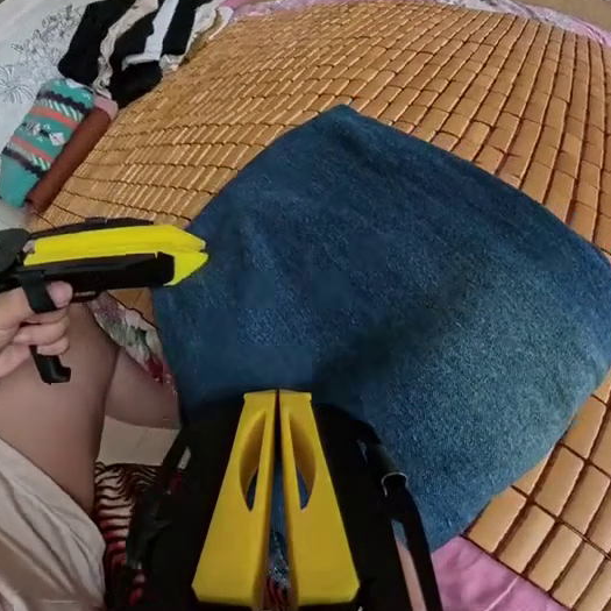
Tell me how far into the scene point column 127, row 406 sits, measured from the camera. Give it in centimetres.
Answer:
roughly 46.0cm
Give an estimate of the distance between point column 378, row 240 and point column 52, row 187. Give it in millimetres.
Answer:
roughly 792mm
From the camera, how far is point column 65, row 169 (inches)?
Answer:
roughly 24.4in
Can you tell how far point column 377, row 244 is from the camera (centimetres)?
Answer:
roughly 19.1cm
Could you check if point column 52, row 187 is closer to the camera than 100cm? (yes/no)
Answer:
yes
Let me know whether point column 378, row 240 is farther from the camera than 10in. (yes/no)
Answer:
no
